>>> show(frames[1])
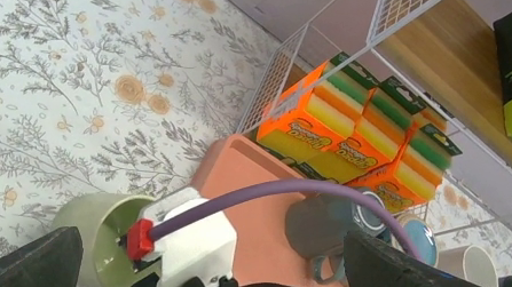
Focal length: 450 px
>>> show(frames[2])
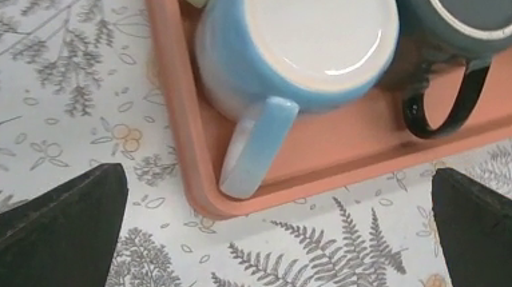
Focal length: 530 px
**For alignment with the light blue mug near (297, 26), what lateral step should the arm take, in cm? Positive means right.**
0.7

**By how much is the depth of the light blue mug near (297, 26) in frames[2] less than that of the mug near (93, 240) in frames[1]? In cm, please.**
11.4

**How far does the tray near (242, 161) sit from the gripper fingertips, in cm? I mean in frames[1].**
44.8

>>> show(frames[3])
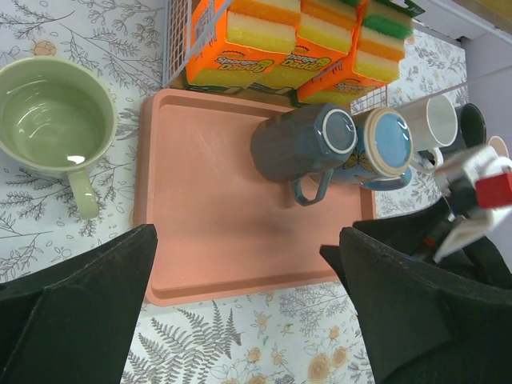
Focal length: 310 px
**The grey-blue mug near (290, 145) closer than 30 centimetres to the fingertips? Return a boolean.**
True

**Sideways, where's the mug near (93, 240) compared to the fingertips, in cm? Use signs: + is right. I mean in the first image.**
-9.1

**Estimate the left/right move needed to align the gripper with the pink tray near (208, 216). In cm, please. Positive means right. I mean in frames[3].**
-4.7

